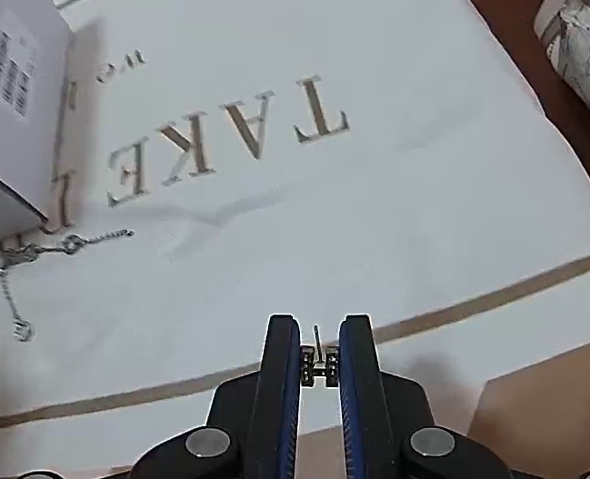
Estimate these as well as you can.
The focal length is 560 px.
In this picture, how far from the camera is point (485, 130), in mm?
175 millimeters
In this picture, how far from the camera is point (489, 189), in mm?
166 millimeters
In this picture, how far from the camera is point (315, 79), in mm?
203 millimeters
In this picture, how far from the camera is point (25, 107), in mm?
209 millimeters
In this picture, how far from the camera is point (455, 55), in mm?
190 millimeters
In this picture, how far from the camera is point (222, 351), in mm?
172 millimeters
